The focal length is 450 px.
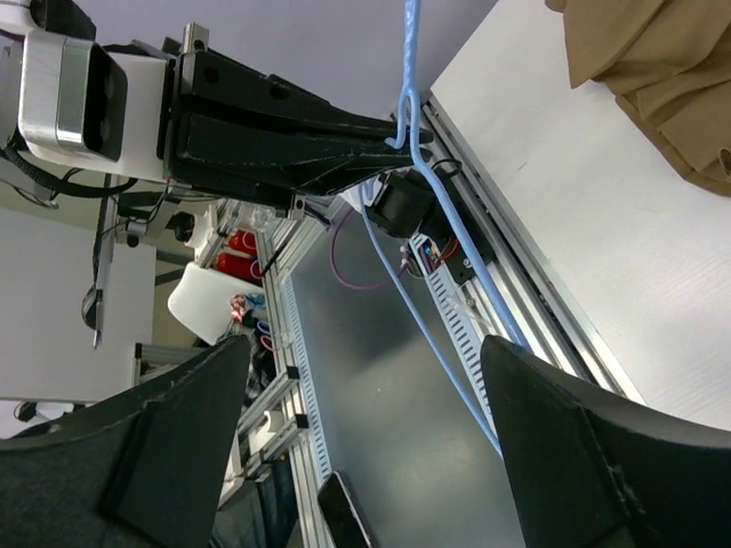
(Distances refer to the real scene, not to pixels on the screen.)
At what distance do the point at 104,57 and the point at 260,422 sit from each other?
3.001ft

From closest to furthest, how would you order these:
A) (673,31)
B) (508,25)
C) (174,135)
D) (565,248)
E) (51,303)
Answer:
1. (174,135)
2. (673,31)
3. (565,248)
4. (508,25)
5. (51,303)

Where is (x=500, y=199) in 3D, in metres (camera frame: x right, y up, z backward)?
(0.183, 0.112, -0.626)

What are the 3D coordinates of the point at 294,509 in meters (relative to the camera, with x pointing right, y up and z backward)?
(-0.147, -0.448, -0.861)

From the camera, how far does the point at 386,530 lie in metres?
0.645

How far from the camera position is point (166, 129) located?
8.60 inches

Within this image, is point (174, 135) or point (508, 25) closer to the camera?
point (174, 135)

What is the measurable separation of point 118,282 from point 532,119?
87.33 inches

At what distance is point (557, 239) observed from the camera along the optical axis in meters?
0.534

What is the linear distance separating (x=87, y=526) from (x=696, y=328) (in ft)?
1.580

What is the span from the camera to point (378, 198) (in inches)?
22.61

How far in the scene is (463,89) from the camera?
72.2 centimetres

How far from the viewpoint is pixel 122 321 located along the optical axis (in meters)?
2.112

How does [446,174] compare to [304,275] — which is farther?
[304,275]

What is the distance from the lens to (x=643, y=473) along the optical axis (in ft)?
0.189

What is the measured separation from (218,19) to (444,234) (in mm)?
463

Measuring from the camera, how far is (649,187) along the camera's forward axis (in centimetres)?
46.3
